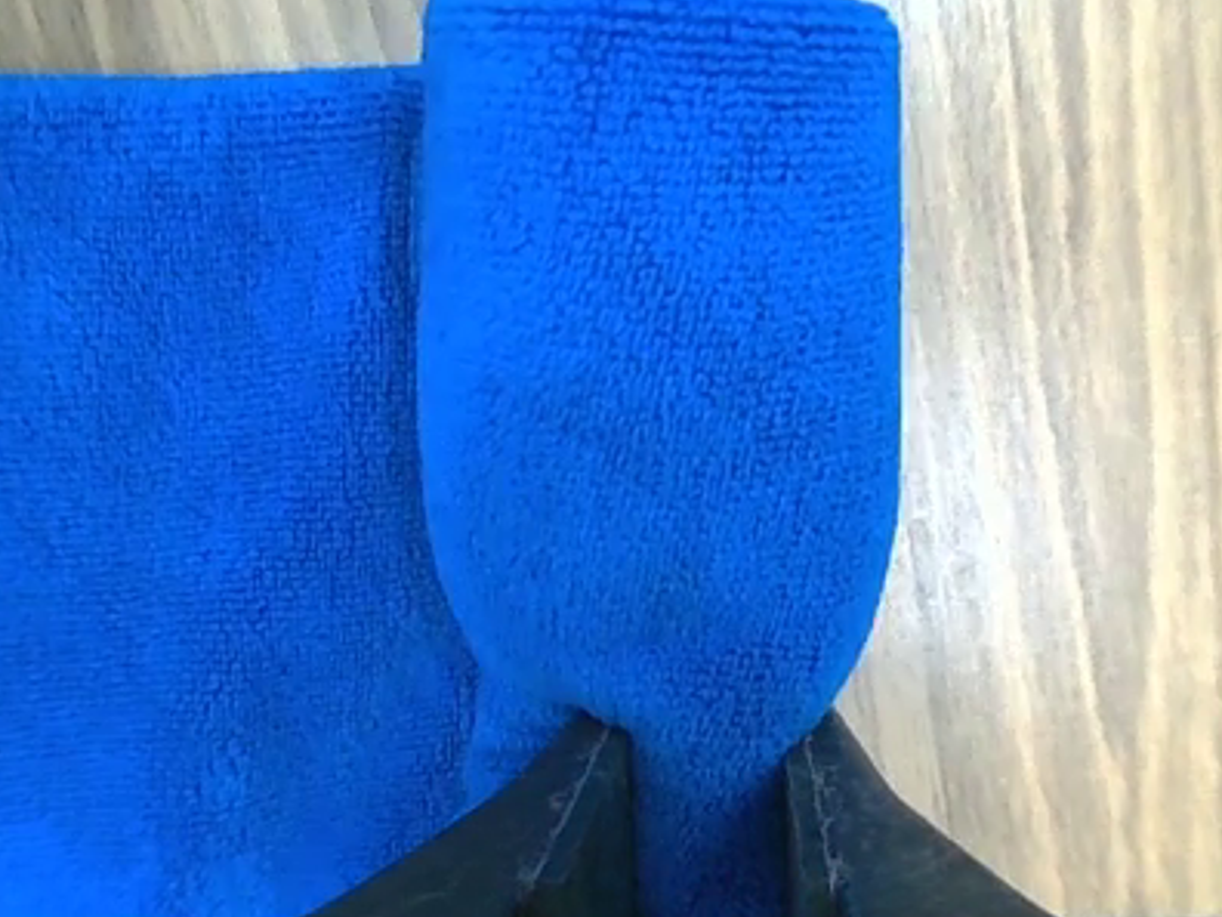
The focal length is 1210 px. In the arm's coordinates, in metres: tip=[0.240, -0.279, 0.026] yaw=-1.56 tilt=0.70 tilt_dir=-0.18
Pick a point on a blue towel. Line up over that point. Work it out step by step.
Blue towel: pixel (165, 622)
Spot straight below the gripper: (711, 717)
Offset right in the image ≈ -0.066 m
Offset up in the image ≈ 0.013 m
Image right, in the arm's axes = (cos(yaw), sin(yaw)) = (cos(-1.56), sin(-1.56)) = (0.011, -1.000)
Image up, in the arm's axes = (-sin(yaw), cos(yaw)) = (1.000, 0.011)
Move = offset right × image right + offset up × image up = -0.066 × (0.011, -1.000) + 0.013 × (1.000, 0.011) = (0.012, 0.066) m
Goal = tip + move = (0.240, -0.279) + (0.012, 0.066) = (0.252, -0.213) m
Length of the move = √(0.012² + 0.066²) = 0.067 m
Lined up already (within 0.02 m)? 0.067 ≥ 0.02, so no
